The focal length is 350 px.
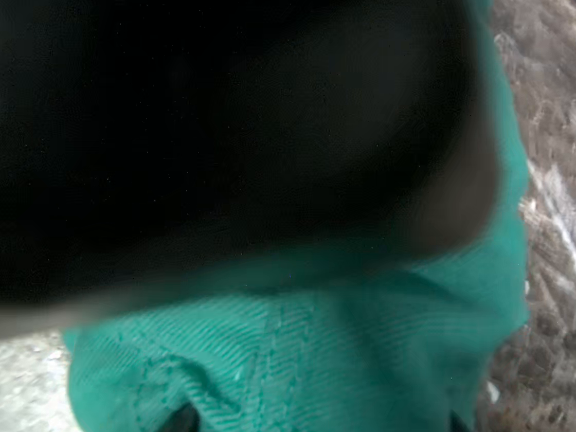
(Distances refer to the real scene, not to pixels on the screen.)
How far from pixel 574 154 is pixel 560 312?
0.09m

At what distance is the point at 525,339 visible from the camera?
0.516 ft

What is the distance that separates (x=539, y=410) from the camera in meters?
0.15

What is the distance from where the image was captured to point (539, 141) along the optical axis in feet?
0.62

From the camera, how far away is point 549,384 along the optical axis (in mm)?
153

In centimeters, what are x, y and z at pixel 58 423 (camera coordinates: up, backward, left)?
(-6.9, -12.6, 8.1)

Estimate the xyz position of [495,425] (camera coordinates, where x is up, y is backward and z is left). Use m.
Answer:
(-0.086, -0.144, -0.091)

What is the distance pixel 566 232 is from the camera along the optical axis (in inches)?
6.98

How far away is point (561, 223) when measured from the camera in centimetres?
17.8

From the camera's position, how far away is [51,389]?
129 mm

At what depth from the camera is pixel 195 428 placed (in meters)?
0.09

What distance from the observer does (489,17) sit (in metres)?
0.21

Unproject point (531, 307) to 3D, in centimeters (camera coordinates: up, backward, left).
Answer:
(-4.2, -16.2, -12.0)

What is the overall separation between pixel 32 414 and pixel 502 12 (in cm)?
30.8
